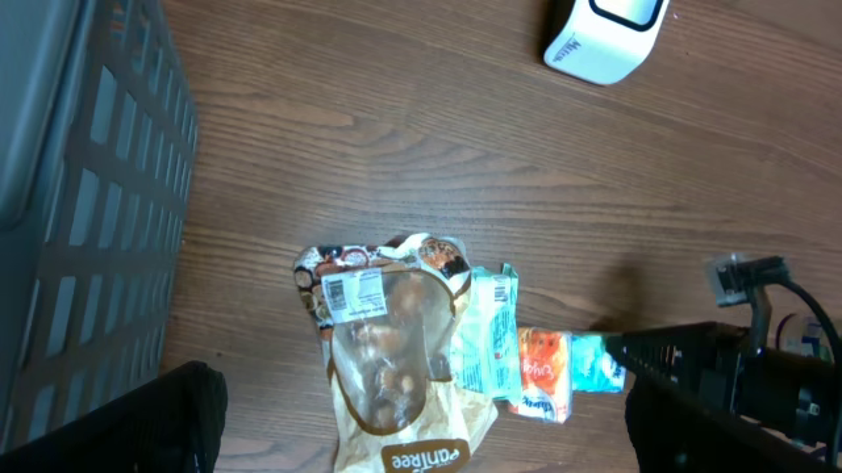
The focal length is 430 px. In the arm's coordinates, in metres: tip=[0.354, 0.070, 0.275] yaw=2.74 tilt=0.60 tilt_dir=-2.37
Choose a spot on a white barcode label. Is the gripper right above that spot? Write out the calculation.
White barcode label: pixel (351, 289)
Going straight down, the gripper lands at: (337, 308)
Error right in the image ≈ 0.010 m
Error up in the image ≈ 0.014 m
Image right, in the arm's axes = (cos(yaw), sin(yaw)) = (cos(2.74), sin(2.74)) = (-0.920, 0.391)
Image up, in the arm's axes = (-sin(yaw), cos(yaw)) = (-0.391, -0.920)
Move = error right × image right + error up × image up = 0.010 × (-0.920, 0.391) + 0.014 × (-0.391, -0.920) = (-0.015, -0.009) m
Target = tip + move = (0.354, 0.070) + (-0.015, -0.009) = (0.339, 0.061) m
Length of the move = √((-0.015)² + (-0.009)²) = 0.017 m
Lined up (within 0.02 m)? 0.017 < 0.02, so yes
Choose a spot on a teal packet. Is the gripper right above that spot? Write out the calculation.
Teal packet: pixel (483, 343)
Going straight down, the gripper lands at: (337, 308)
Error right in the image ≈ 0.127 m
Error up in the image ≈ -0.032 m
Image right, in the arm's axes = (cos(yaw), sin(yaw)) = (cos(2.74), sin(2.74)) = (-0.920, 0.391)
Image up, in the arm's axes = (-sin(yaw), cos(yaw)) = (-0.391, -0.920)
Move = error right × image right + error up × image up = 0.127 × (-0.920, 0.391) + (-0.032) × (-0.391, -0.920) = (-0.104, 0.079) m
Target = tip + move = (0.354, 0.070) + (-0.104, 0.079) = (0.250, 0.149) m
Length of the move = √((-0.104)² + 0.079²) = 0.131 m
Lined up (within 0.02 m)? 0.131 ≥ 0.02, so no
